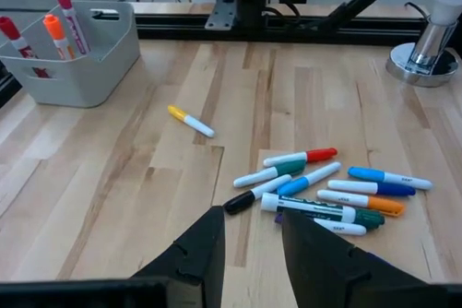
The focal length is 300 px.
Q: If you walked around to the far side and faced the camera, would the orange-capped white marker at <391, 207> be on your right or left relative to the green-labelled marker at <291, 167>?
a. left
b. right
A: a. left
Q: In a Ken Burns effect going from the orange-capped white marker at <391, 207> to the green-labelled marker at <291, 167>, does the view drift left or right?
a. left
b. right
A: a. left
